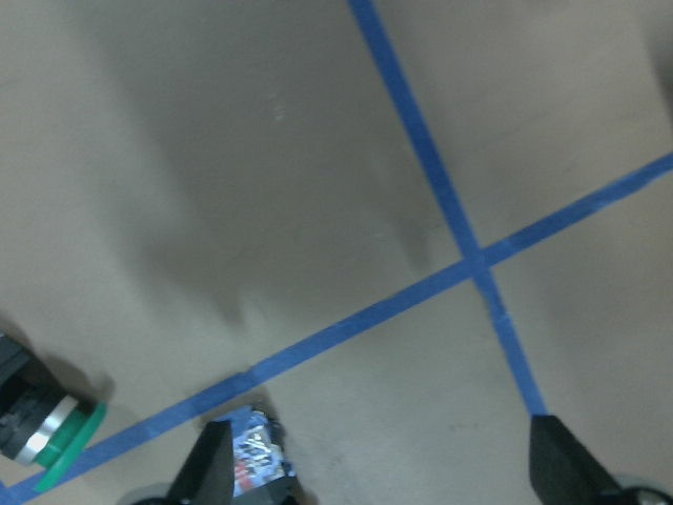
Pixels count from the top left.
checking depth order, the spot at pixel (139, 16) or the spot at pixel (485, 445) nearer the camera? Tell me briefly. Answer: The closer one is the spot at pixel (139, 16).
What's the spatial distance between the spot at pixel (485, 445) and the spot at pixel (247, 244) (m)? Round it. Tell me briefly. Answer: Estimated: 0.16 m.
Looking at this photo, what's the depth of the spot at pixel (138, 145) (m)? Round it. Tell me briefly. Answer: 0.20 m from the camera.
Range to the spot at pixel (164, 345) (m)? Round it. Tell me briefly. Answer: Roughly 0.22 m from the viewpoint.
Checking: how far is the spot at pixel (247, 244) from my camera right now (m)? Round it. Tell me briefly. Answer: Around 0.21 m.
